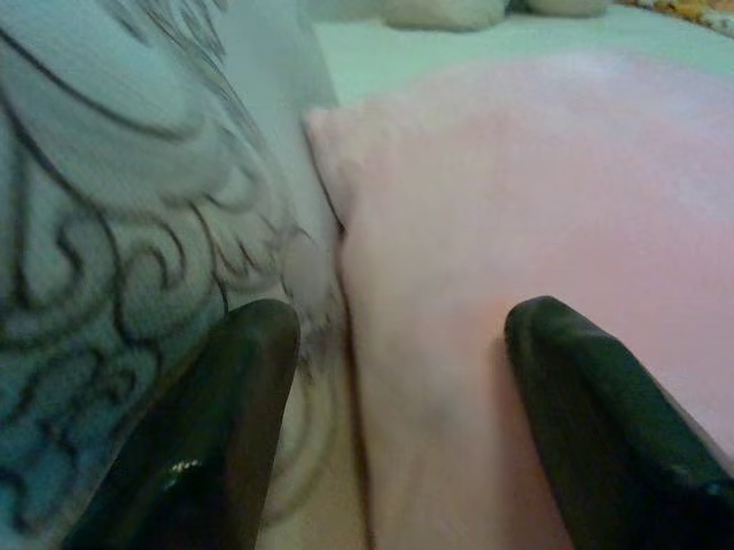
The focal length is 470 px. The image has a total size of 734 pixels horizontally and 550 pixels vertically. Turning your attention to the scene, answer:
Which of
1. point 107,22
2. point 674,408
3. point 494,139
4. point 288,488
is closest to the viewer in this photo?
point 674,408

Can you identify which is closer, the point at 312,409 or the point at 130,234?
the point at 130,234

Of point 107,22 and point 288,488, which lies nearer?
point 107,22

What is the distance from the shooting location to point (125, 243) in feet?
0.250

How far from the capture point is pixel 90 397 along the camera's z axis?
0.241 ft

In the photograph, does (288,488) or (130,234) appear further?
(288,488)

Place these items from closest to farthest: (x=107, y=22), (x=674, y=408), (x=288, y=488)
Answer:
(x=674, y=408), (x=107, y=22), (x=288, y=488)

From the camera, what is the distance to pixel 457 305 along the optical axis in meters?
0.128

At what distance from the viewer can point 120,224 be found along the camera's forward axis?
7.6 centimetres

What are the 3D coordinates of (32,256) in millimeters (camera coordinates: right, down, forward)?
(-49, -3, 66)

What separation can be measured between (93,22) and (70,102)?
0.059 ft

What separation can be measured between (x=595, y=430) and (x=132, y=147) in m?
0.088

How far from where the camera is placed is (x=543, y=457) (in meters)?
0.086

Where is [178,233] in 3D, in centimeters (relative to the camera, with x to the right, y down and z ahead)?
(-3.6, -0.8, 8.5)

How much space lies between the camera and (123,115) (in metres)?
0.080

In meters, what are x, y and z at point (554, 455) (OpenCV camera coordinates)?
(0.032, 0.031, 0.080)

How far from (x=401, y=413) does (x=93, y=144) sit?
0.299 feet

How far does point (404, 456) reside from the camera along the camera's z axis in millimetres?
115

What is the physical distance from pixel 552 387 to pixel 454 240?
0.271ft

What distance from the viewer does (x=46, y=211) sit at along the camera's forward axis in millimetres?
68

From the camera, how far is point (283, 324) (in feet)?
0.316

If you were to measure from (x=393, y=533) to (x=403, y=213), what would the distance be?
110 mm
